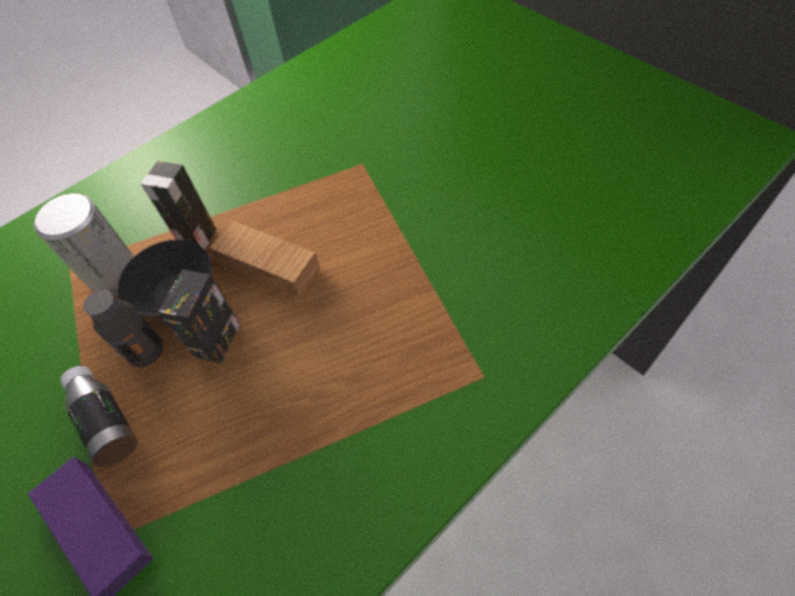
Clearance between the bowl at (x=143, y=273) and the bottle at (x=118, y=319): 0.005 meters
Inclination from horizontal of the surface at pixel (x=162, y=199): 90 degrees
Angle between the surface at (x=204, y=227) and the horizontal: 90 degrees
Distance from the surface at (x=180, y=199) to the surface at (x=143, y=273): 0.109 meters
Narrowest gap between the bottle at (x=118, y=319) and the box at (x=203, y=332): 0.042 meters
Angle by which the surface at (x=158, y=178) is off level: 0 degrees
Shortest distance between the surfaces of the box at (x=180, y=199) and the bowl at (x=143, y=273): 0.011 meters
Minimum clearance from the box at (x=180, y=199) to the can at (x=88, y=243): 0.053 meters
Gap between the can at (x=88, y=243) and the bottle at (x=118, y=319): 0.070 meters
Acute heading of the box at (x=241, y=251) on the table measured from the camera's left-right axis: 27 degrees
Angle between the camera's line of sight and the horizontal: 57 degrees
